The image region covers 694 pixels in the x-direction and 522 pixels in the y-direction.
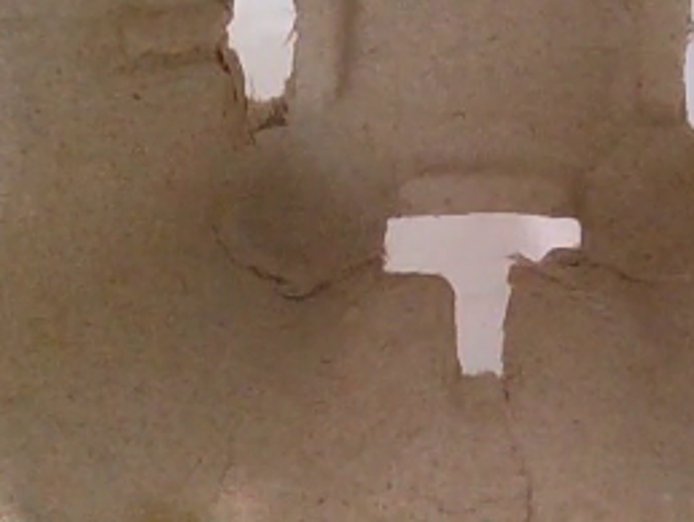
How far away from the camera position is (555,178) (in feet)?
0.373

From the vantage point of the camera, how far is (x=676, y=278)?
10.6 centimetres

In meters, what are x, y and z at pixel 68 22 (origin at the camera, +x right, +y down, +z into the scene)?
(-0.022, -0.019, 0.088)

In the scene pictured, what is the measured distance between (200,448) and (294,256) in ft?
0.074

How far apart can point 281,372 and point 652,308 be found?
38 millimetres

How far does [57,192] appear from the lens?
9.0cm

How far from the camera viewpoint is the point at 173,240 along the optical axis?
102mm

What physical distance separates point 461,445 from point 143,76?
1.68 inches

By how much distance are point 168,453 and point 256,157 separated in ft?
0.100

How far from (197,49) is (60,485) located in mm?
41

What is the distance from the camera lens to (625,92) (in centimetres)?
11.0

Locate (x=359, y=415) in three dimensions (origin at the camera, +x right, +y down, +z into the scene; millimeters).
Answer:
(1, 14, 98)

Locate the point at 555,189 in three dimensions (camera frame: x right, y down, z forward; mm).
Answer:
(23, -8, 114)

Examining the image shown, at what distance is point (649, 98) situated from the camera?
0.361 ft

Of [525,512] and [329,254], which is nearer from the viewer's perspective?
[525,512]

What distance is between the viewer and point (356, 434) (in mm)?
96

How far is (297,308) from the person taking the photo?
109 mm

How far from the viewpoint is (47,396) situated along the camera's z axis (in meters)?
0.092

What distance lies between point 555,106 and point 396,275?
0.081ft
